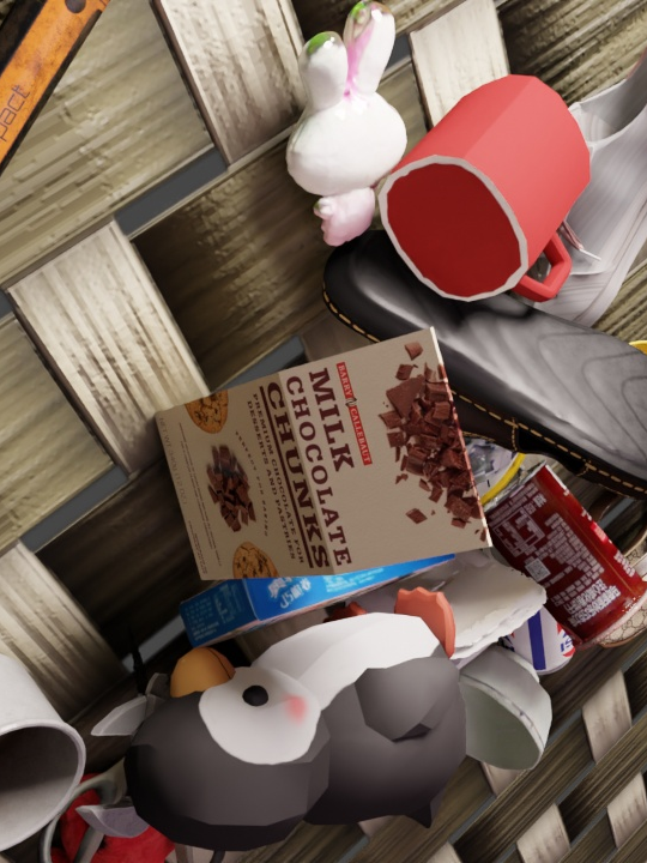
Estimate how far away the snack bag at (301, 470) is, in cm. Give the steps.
Edge pixels: (182, 517), (463, 436)
Physical size ≈ 14.2 cm
Apparent size = √((463 − 182)² + (517 − 436)²) = 292 px
Focal length ≈ 1100 px
Distance from the camera = focal length × physical size ÷ apparent size = 1100 × 14.2 ÷ 292 = 53.5 cm
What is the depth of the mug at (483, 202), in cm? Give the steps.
Edge pixels: (487, 82), (485, 298)
Physical size ≈ 11.9 cm
Apparent size = √((487 − 485)² + (298 − 82)²) = 216 px
Distance from the camera = focal length × physical size ÷ apparent size = 1100 × 11.9 ÷ 216 = 60.6 cm
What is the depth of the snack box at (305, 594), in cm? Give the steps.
Edge pixels: (190, 641), (454, 556)
Physical size ≈ 17.4 cm
Apparent size = √((454 − 190)² + (641 − 556)²) = 277 px
Distance from the camera = focal length × physical size ÷ apparent size = 1100 × 17.4 ÷ 277 = 69.1 cm
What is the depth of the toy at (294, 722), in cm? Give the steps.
Edge pixels: (132, 732), (465, 730)
Physical size ≈ 18.4 cm
Apparent size = √((465 − 132)² + (732 − 730)²) = 333 px
Distance from the camera = focal length × physical size ÷ apparent size = 1100 × 18.4 ÷ 333 = 60.8 cm
